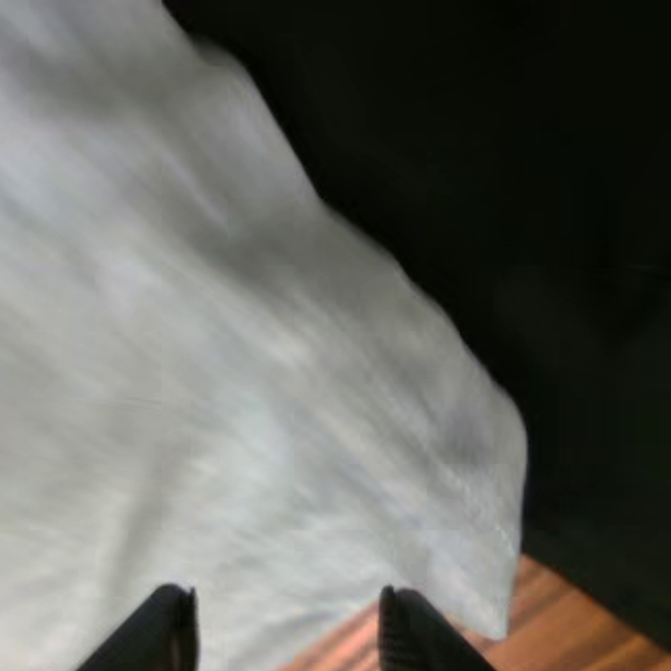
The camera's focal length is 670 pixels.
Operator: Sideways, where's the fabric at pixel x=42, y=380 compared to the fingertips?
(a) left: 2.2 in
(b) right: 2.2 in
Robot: (a)
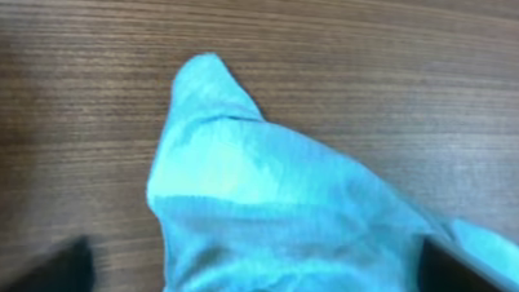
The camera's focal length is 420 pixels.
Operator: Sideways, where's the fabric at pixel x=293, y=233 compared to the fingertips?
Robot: right: 0.6 in
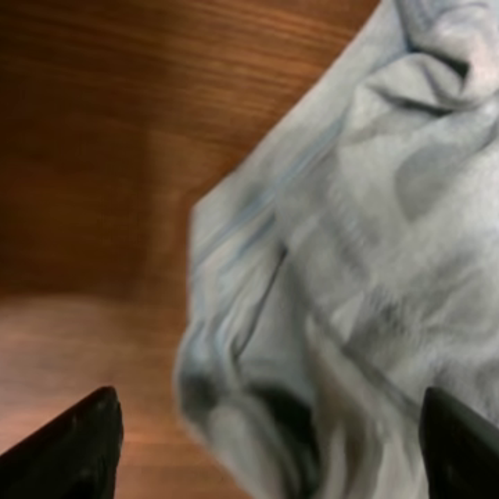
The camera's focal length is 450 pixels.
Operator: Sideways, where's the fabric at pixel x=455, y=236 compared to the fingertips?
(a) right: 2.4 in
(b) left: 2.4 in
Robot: (a)
